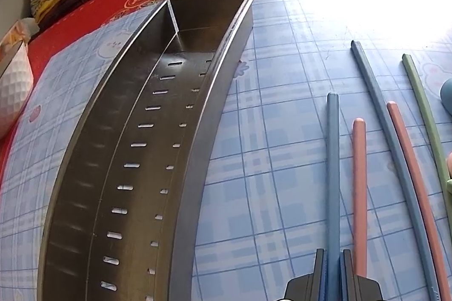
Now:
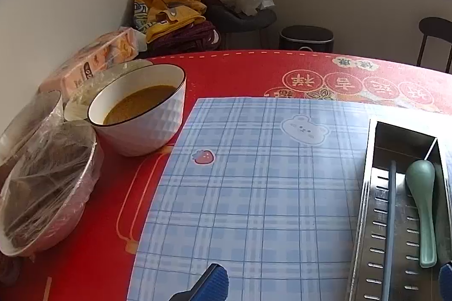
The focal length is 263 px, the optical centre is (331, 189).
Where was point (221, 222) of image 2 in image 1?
[29, 174]
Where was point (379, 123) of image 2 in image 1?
[173, 1]
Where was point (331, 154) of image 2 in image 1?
hidden
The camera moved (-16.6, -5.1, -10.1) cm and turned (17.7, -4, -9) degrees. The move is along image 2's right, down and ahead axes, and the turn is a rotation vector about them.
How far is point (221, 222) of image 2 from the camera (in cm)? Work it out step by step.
Match in image 1: (29, 174)
Lens distortion: too large to triangulate
Estimated depth ≈ 24.1 cm
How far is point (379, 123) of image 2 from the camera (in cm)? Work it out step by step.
Match in image 1: (173, 1)
Lens distortion: too large to triangulate
Estimated depth ≈ 31.7 cm
